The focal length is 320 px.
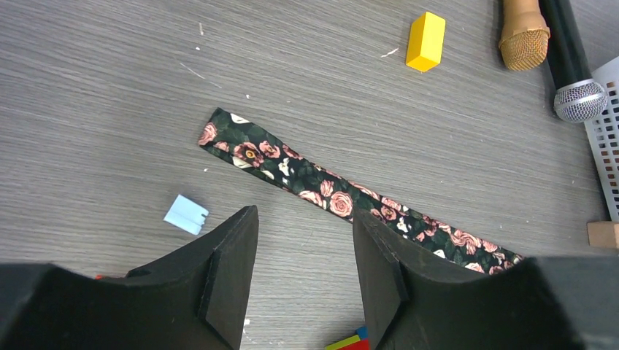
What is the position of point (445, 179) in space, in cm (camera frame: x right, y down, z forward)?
(14.7, 0.4, 34.0)

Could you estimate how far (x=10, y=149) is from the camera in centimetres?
21.3

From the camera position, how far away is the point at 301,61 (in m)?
0.29

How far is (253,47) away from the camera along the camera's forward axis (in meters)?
0.28

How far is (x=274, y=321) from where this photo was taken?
26.6 centimetres

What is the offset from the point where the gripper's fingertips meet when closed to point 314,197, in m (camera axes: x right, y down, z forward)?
(0.007, 0.000, 0.119)

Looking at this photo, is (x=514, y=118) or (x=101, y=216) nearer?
(x=101, y=216)

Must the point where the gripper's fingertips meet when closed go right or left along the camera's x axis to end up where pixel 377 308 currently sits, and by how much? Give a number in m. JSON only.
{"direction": "right", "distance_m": 0.024}

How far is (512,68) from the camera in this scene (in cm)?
36.8

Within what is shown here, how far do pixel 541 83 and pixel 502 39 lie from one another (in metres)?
0.09

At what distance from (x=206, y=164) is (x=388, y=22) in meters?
0.24

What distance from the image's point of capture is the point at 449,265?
3.07 inches

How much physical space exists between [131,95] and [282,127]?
0.12 metres

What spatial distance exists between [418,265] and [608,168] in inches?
19.40

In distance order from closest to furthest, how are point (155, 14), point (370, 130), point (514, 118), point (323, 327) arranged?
point (155, 14) < point (323, 327) < point (370, 130) < point (514, 118)

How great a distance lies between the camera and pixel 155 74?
0.816 ft

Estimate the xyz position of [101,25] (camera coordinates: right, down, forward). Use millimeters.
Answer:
(-159, -115, 238)

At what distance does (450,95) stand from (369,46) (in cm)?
10.9

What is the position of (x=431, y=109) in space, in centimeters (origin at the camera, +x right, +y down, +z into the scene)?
(13.2, -7.2, 34.0)

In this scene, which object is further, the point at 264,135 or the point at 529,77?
the point at 529,77

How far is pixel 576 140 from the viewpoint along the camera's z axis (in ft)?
1.38

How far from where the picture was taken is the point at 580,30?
443mm

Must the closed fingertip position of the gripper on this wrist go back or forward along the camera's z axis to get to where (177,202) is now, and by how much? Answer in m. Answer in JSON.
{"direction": "forward", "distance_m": 0.085}

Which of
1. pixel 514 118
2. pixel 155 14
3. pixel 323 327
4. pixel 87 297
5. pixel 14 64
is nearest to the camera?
pixel 87 297

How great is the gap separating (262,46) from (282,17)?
0.04 metres

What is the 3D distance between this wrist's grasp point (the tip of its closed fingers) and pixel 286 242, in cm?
13.3

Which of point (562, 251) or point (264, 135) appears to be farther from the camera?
point (562, 251)
